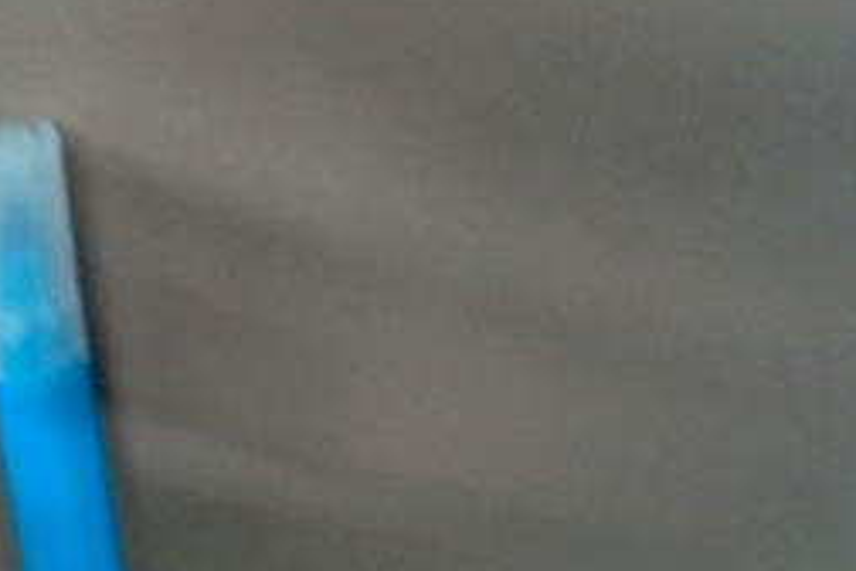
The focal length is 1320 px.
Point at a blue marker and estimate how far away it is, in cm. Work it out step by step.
Location: (49, 521)
Opposite edges: (9, 505), (113, 490)
Size in pixels = √((113 − 9)² + (505 − 490)²) = 105 px
Actual size ≈ 1.6 cm
Depth = focal length × actual size / size in pixels = 1320 × 1.6 / 105 = 20.1 cm
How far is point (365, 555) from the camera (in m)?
0.212
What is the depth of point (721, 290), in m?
0.192
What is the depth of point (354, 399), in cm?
20.1
